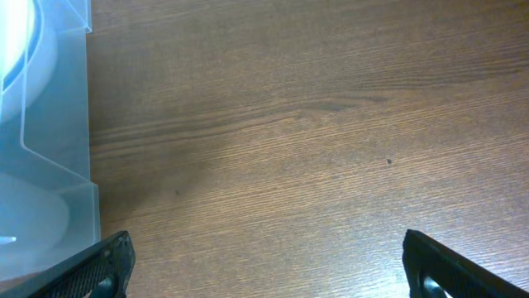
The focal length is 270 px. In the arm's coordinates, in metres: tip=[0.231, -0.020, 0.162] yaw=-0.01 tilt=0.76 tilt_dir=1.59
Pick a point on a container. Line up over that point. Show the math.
Container: at (48, 191)
Where the gripper would land: (267, 243)
Gap right in the image ≈ -0.192 m
Gap up in the image ≈ 0.040 m
Image right, in the arm's axes = (cos(yaw), sin(yaw)) = (cos(-0.01), sin(-0.01)) = (1.000, -0.010)
Image up, in the arm's axes = (-sin(yaw), cos(yaw)) = (0.010, 1.000)
Move = gap right × image right + gap up × image up = -0.192 × (1.000, -0.010) + 0.040 × (0.010, 1.000) = (-0.192, 0.042) m
Target = tip + move = (0.231, -0.020) + (-0.192, 0.042) = (0.039, 0.022) m
Distance to move = √((-0.192)² + 0.042²) = 0.197 m
Lined up before moving (within 0.02 m)? 0.197 ≥ 0.02, so no
